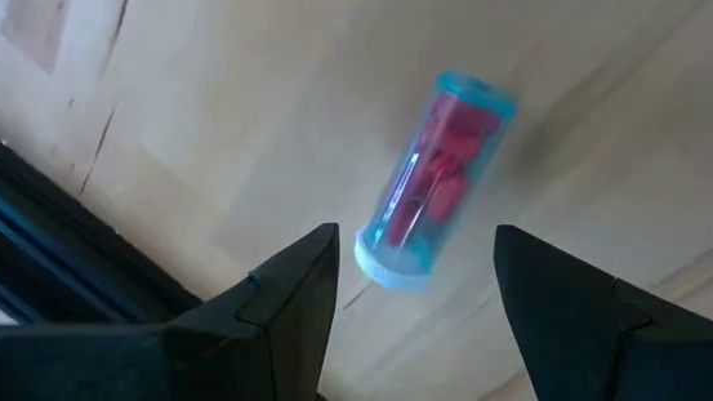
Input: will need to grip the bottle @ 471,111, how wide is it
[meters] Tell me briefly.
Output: The true width of the bottle @ 471,111 is 0.024 meters.
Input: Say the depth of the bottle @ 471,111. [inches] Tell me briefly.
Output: The bottle @ 471,111 lies at roughly 4.7 inches from the camera.
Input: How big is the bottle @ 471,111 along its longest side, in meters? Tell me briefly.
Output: At its longest, the bottle @ 471,111 measures roughly 0.072 meters.
